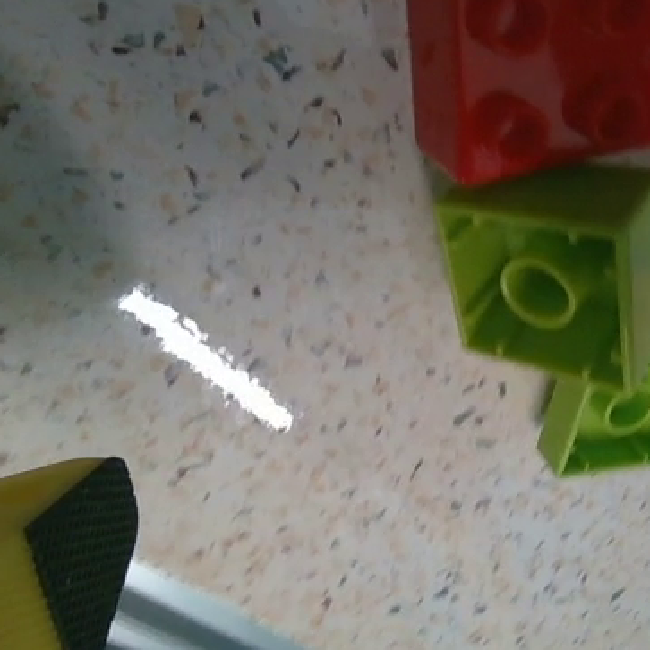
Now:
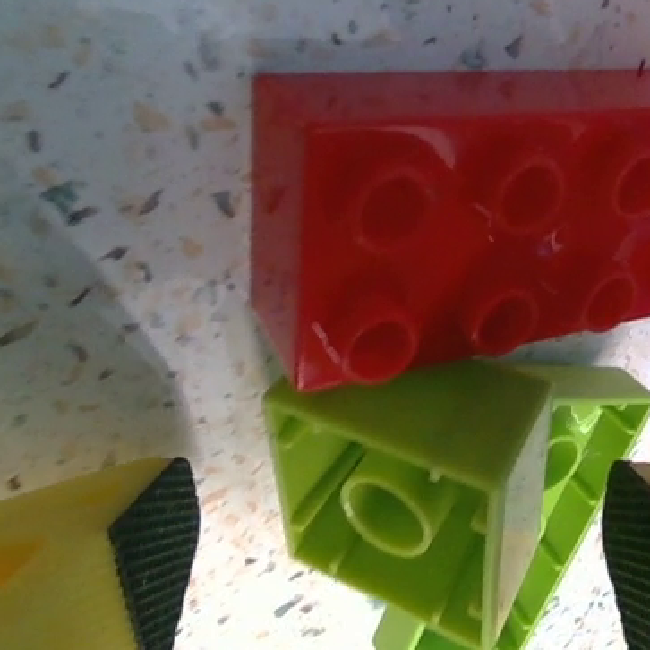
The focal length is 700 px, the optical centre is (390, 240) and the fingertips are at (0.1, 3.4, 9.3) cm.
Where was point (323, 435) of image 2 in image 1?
[483, 227]
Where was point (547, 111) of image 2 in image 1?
out of view
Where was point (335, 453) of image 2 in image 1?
[494, 258]
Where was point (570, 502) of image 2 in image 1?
out of view
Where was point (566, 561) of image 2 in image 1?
out of view
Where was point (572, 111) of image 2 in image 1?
out of view
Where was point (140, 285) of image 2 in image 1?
[334, 128]
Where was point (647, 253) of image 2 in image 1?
out of view
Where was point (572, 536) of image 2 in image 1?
out of view
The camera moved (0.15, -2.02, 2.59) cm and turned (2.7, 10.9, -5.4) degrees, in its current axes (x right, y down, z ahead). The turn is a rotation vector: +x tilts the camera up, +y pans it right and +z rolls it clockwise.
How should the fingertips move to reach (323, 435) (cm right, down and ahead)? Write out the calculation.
Same point in image 1: (483, 227)
Lens distortion: small
With the camera's turn undone = (483, 227) rotated by (-2.7, -10.9, 5.4) degrees = (349, 263)
Shift in y = 263 - 435 = -172 px
Pixels from centre = 263 - 240 = 23 px
Depth = (focal length * move down - pixels from centre * move ahead) / shift = (700 * (-2.02) - 23 * 2.59) / (-172) = (-1414 - 59.57) / (-172) = -1473.57 / (-172) = 8.6 cm
Right of the camera = (x - centre x) * depth / focal length = (323 - 390) * 8.6 / 700 = -0.8 cm
Down from the camera = (y - centre y) * depth / focal length = (435 - 240) * 8.6 / 700 = 2.4 cm
From the fingertips = (right, down, depth) - fingertips = (-0.8, 2.4, 8.6) - (0.1, 3.4, 9.3) = (-0.9, -1.0, -0.7) cm
Between the fingers? maybe
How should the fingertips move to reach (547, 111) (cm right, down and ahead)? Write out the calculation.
Same point in image 1: out of view, so can't triangulate
Depth ~ 7.6 cm
Right of the camera = (x - centre x) * depth / focal length = (547 - 390) * 7.6 / 700 = 1.7 cm
Down from the camera = (y - centre y) * depth / focal length = (111 - 240) * 7.6 / 700 = -1.4 cm
From the fingertips = (right, down, depth) - fingertips = (1.7, -1.4, 7.6) - (0.1, 3.4, 9.3) = (1.6, -4.8, -1.7) cm
Between the fingers? no
